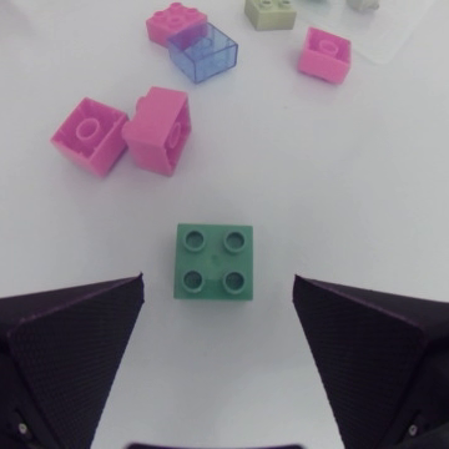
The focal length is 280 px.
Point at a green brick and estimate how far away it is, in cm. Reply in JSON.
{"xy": [216, 260], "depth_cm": 11.2}
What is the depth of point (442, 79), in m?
0.18
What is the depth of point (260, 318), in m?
0.12
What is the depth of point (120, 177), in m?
0.14
